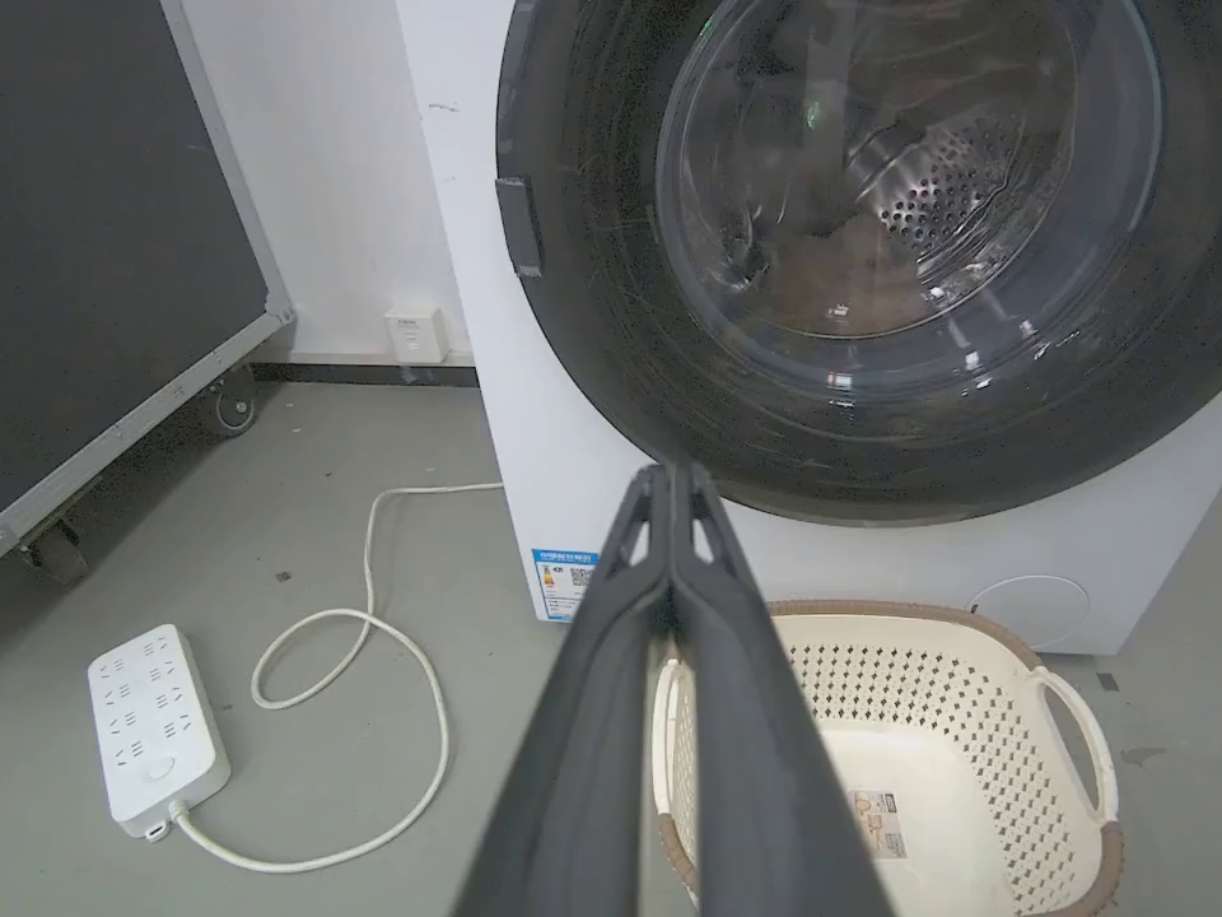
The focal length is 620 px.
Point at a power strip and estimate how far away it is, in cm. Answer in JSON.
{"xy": [166, 766], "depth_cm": 57.4}
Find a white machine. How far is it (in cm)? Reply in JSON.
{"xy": [901, 250], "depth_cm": 45.2}
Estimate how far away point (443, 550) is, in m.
0.84
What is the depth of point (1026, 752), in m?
0.48
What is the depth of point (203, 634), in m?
0.74
